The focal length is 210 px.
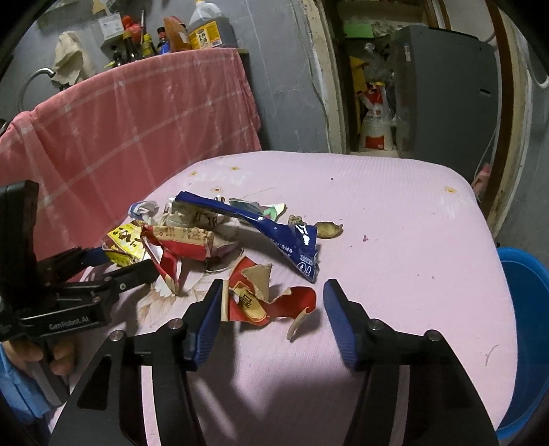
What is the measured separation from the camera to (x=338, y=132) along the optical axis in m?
0.60

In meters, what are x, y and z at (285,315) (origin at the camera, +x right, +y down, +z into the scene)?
(0.007, 0.044, 0.101)

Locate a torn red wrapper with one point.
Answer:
(254,298)

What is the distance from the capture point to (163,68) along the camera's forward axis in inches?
10.84

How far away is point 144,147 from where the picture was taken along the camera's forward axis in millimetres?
301

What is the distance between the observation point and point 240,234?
183mm

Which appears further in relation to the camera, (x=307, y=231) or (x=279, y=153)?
(x=279, y=153)

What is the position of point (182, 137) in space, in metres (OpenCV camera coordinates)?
(-0.183, -0.186, 0.373)

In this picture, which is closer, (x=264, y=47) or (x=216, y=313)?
(x=216, y=313)

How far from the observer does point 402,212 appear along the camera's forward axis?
0.508 feet

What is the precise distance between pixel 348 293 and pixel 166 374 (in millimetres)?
104

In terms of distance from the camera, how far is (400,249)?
0.13m

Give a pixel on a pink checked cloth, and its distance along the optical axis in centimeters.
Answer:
[137, 113], 26.5 centimeters

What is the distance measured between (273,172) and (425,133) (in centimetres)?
92.2

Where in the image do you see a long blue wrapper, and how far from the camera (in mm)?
(274, 233), 126 mm

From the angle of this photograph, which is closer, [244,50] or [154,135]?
[154,135]

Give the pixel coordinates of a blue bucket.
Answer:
(525, 325)

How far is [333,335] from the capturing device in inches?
3.77

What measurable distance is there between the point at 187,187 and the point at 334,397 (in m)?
0.29

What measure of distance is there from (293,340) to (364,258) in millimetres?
72

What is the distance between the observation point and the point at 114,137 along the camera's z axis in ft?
0.79
